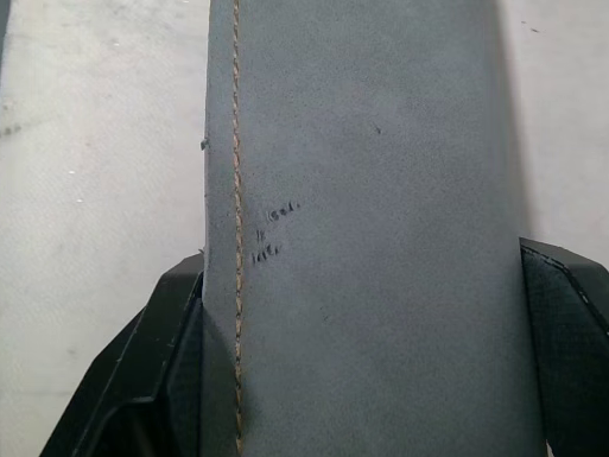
Tell me the distance between the point at (344,402) and the point at (65,194).
(A) 78mm
(B) 48mm
A
What's the distance from my viewpoint to the point at (65,194)?
(A) 109mm
(B) 202mm
(C) 375mm
A
How much is the distance from the point at (327,305) to the point at (381,334) in millimeters?
10mm
Estimate depth: the point at (344,402).
(A) 170mm
(B) 49mm
(C) 112mm
(D) 74mm
D
What is the depth value of the point at (381,334)?
(A) 48mm
(B) 78mm
(C) 125mm
(D) 201mm
B
How far into the scene is the point at (164,291), counting from the camera?
(A) 176mm
(B) 120mm
(C) 259mm
(D) 81mm
D
